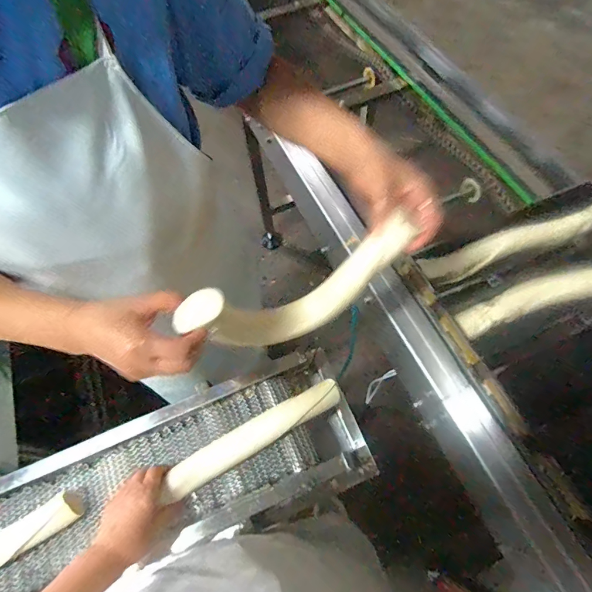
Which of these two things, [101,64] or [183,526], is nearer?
[101,64]

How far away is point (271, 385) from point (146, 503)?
0.834ft

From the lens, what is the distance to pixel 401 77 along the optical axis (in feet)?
3.538

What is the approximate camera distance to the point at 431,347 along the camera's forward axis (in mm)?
616

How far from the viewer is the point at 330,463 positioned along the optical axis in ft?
2.029

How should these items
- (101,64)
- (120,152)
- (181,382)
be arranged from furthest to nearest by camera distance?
(181,382)
(120,152)
(101,64)

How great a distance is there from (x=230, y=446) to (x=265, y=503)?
0.353ft

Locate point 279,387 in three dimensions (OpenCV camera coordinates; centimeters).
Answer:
(-2.8, 16.2, 66.4)

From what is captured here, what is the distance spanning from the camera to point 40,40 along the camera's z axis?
36.4cm

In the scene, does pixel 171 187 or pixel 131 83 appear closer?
pixel 131 83

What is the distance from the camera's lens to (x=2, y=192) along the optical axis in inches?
14.89

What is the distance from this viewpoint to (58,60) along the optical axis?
0.389 metres

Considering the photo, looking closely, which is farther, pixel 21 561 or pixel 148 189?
pixel 21 561

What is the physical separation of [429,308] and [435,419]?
0.211m

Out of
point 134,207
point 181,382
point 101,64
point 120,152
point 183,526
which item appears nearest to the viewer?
point 101,64

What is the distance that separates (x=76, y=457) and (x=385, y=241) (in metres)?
0.600

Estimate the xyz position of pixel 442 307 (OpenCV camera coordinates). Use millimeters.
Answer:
(236, 18, 606)

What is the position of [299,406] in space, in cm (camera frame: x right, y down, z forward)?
(0.6, 18.2, 61.9)

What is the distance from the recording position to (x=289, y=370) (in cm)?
67.5

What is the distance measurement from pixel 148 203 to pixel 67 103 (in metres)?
0.138

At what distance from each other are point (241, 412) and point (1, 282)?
393mm

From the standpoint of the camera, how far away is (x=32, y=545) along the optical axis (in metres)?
0.550

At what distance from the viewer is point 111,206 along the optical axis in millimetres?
436
